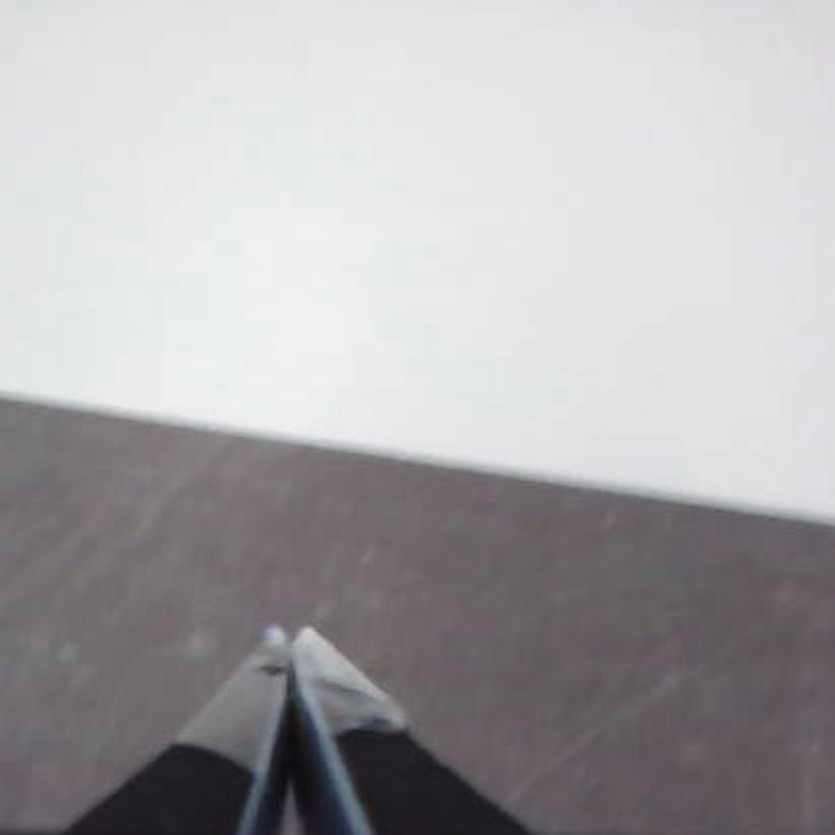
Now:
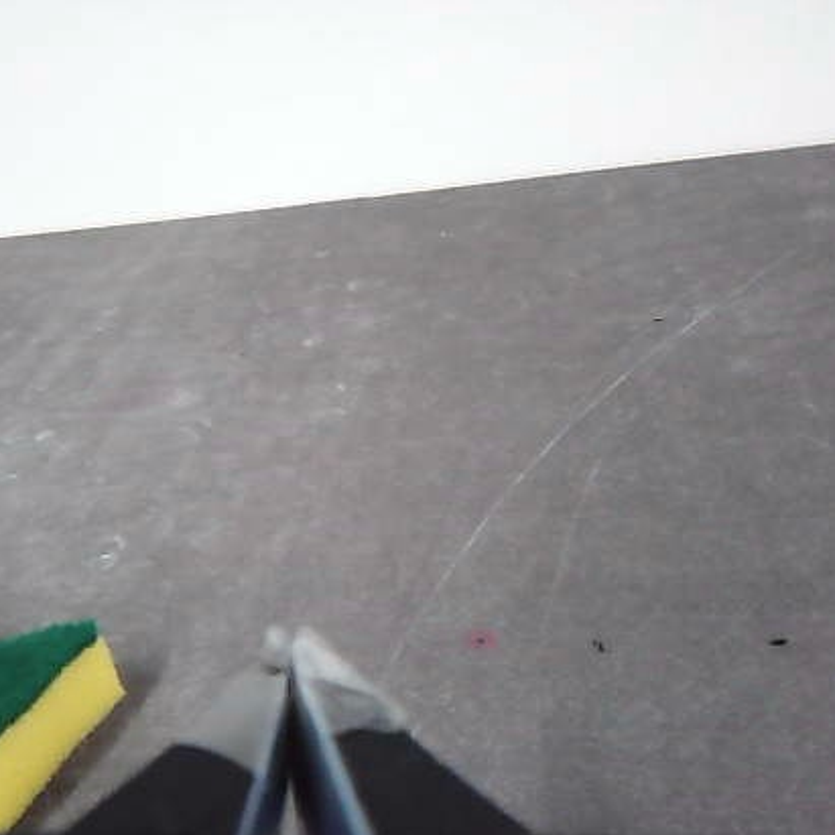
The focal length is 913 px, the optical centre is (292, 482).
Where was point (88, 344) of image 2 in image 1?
[123, 554]
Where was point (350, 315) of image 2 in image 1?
[363, 589]
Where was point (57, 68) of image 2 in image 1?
[152, 283]
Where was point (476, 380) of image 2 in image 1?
[464, 698]
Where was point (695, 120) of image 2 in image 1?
[696, 466]
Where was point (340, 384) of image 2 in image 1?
hidden
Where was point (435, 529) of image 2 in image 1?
out of view
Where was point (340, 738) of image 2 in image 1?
on the gripper
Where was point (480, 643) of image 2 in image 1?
out of view
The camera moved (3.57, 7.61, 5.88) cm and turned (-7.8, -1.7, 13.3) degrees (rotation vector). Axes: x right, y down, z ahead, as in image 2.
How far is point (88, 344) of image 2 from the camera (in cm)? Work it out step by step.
Same point in image 1: (123, 554)
Lens distortion: small
Without the rotation = (123, 554) rotated by (7.8, 1.7, -13.3) degrees = (158, 464)
Shift in y = 464 - 344 = 120 px
Pixels from centre = 464 - 482 = -18 px
Depth = (focal length * move down - pixels from centre * move ahead) / shift = (913 * 7.61 - (-18) * 5.88) / 120 = (6947.93 - (-105.84)) / 120 = 7053.77 / 120 = 58.8 cm
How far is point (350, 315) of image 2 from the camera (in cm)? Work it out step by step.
Same point in image 1: (363, 589)
Lens distortion: small
Without the rotation = (363, 589) rotated by (7.8, 1.7, -13.3) degrees = (398, 443)
Shift in y = 443 - 315 = 128 px
Pixels from centre = 443 - 482 = -39 px
Depth = (focal length * move down - pixels from centre * move ahead) / shift = (913 * 7.61 - (-39) * 5.88) / 128 = (6947.93 - (-229.32)) / 128 = 7177.25 / 128 = 56.1 cm
